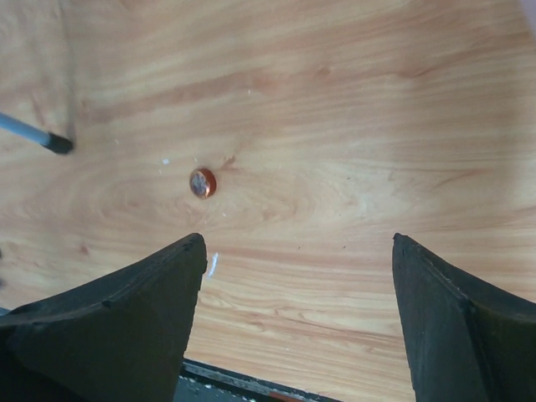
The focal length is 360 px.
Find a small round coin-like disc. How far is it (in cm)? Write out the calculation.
Position in the image: (202, 182)
Endpoints: (202, 168), (202, 198)
Apparent size = 198 − 168 = 30 px
True size ≈ 2.5 cm
Depth = focal length × true size ÷ apparent size = 360 × 2.5 ÷ 30 = 30.0 cm
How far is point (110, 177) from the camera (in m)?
0.378
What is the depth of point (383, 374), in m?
0.272
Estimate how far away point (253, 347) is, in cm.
33.3
